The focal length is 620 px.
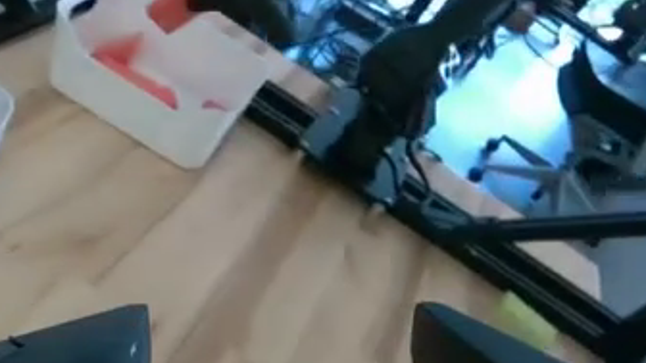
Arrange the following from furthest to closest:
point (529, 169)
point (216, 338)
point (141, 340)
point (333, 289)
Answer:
point (529, 169), point (333, 289), point (216, 338), point (141, 340)

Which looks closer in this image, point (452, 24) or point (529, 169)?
point (452, 24)

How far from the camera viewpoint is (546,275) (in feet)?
2.522

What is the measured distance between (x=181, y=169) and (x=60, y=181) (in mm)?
126

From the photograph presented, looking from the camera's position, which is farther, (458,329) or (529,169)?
(529,169)

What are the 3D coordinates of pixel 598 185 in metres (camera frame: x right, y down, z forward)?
(1.144, 0.024, 2.822)

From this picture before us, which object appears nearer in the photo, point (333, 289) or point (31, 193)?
point (31, 193)

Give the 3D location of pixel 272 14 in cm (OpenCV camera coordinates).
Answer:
(-3.8, -12.1, 46.1)

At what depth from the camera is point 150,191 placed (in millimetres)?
556

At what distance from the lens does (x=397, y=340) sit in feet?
1.911

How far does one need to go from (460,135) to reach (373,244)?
2341mm

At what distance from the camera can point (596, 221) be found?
680 mm

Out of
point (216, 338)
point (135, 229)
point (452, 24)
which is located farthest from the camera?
point (452, 24)

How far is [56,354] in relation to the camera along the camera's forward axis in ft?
0.241

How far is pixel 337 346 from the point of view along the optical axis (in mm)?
538

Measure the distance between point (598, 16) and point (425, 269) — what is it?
7.392 feet

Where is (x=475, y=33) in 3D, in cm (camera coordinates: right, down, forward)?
(14.6, -14.4, 65.2)

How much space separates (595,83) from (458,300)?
6.964 feet

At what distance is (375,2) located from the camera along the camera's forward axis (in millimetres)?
2938

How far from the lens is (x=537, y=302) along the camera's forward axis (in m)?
0.731

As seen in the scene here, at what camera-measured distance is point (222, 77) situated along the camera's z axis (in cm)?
67.0

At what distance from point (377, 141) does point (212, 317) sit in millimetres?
303

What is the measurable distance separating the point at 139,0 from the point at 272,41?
25.8 centimetres
